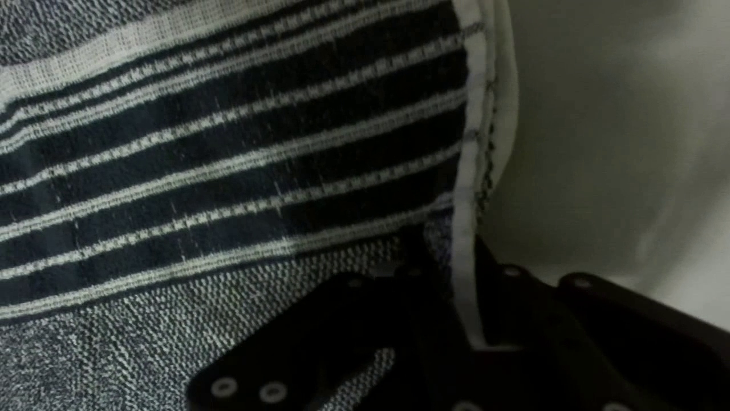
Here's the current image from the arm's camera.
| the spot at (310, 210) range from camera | 6.2 inches. |
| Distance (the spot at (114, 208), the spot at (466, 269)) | 5.8 inches. |
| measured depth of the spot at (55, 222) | 7.3 inches. |
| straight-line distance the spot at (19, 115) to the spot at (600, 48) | 9.2 inches. |
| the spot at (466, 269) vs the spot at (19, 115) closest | The spot at (466, 269). |
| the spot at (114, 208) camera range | 7.0 inches. |
